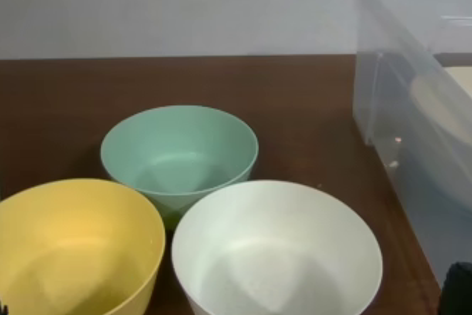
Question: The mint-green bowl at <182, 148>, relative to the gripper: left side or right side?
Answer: left

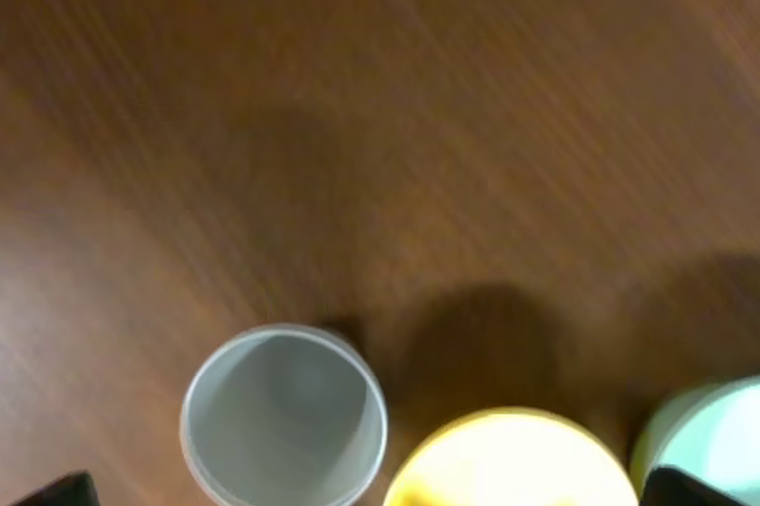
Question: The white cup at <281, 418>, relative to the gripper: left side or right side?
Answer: left

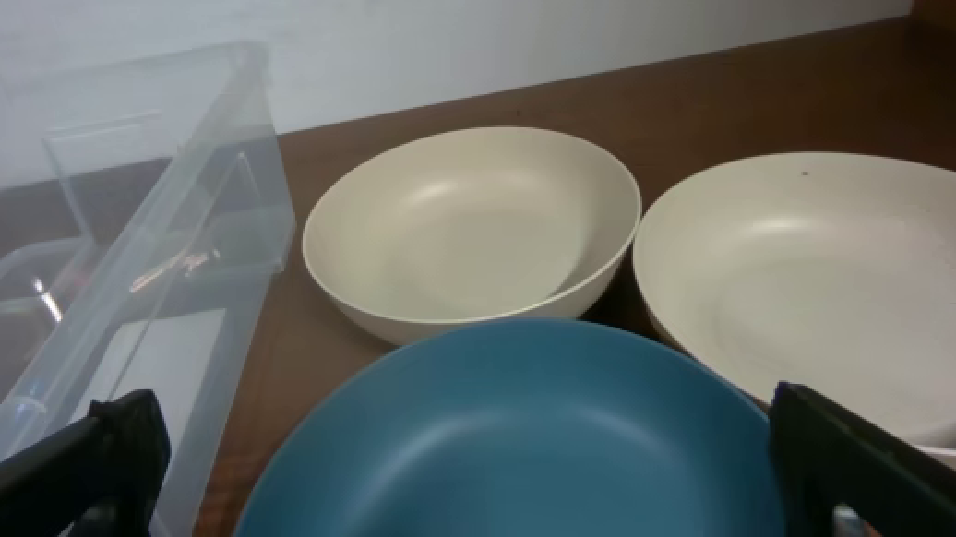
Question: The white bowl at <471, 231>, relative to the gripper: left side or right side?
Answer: right

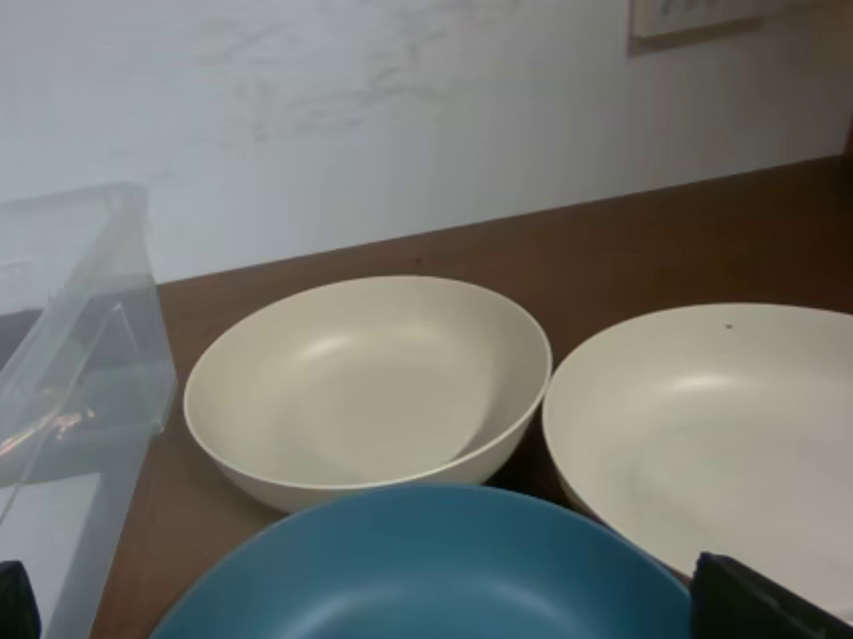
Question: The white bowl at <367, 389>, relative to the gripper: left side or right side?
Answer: right

